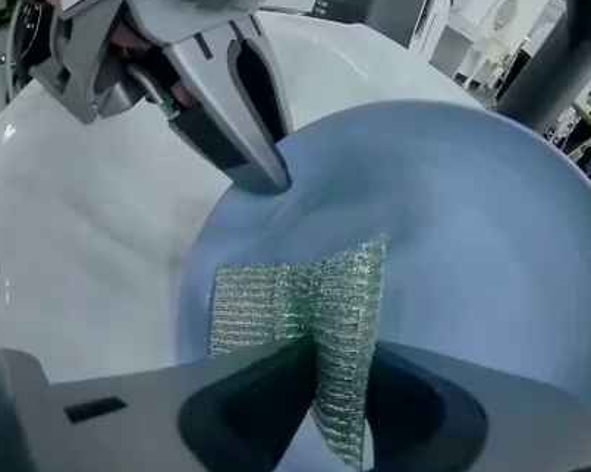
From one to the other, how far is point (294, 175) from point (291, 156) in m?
0.012

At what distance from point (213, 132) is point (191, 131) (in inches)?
0.43

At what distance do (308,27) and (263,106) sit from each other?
0.241m

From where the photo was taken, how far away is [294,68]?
0.843ft

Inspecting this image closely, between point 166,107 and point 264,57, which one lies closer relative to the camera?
point 166,107

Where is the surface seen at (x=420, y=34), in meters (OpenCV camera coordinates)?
(0.565, -1.011, 0.744)

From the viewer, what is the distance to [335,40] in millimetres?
245

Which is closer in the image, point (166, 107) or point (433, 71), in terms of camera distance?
point (166, 107)

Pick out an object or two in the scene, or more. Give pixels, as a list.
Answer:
- green mesh scrubber (299, 304)

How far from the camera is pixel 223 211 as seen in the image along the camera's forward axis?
0.149 m

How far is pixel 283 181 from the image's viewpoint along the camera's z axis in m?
0.132

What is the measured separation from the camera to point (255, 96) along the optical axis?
0.134 m

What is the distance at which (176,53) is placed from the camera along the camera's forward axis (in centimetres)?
7.2

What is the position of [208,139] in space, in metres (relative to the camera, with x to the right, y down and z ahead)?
(-0.045, -0.048, 0.107)

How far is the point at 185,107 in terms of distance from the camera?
95 mm

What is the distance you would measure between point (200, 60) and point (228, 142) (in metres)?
0.041

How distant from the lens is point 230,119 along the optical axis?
0.324 ft

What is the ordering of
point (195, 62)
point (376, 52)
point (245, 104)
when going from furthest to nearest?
point (376, 52)
point (245, 104)
point (195, 62)
